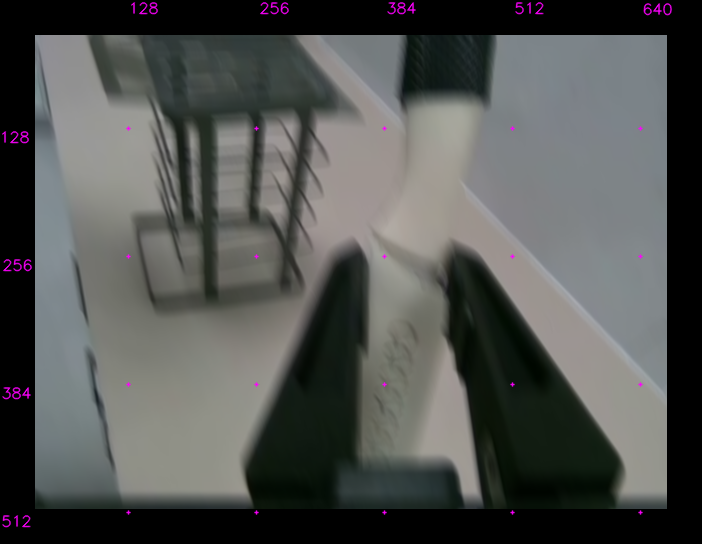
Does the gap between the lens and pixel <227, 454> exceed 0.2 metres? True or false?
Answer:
True.
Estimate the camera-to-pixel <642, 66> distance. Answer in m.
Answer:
0.442
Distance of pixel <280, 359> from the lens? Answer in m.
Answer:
0.404
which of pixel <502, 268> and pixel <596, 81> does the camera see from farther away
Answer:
pixel <502, 268>
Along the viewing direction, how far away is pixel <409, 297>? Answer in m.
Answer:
0.121
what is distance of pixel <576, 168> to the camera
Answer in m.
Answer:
0.535
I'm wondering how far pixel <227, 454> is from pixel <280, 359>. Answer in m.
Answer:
0.096
